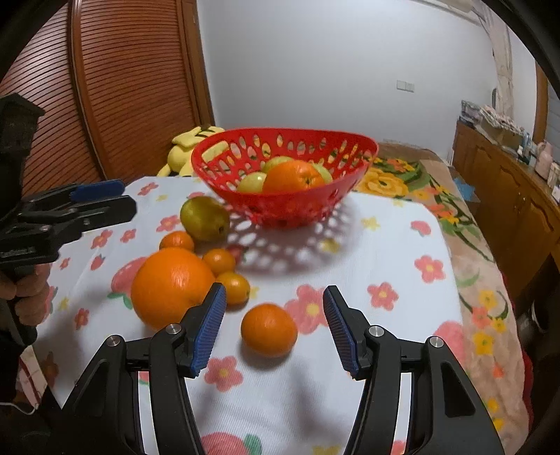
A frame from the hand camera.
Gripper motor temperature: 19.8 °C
> How far would I have to move to get from the tangerine at column 268, row 330 to the tablecloth at column 368, row 266 in a straight line?
14.3 cm
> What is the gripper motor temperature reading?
The gripper motor temperature is 19.8 °C.
> Depth comparison between the point at column 205, row 219 and the tangerine at column 268, row 330: which is farther?
The point at column 205, row 219
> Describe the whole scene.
A table with a flowered cloth has a bowl of fruit on it and more round fruit lying loose in front. Black gripper fingers reach in from the bottom edge, and another dark mechanical part is at the left. Behind the table are a pale wall and brown slatted woodwork.
> Farther one, the large orange at column 294, row 177 or the big orange at column 172, row 287?
The large orange
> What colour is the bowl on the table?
The bowl is red.
> So how far away from us is the tablecloth at column 368, row 266 in this picture?
23.0 cm
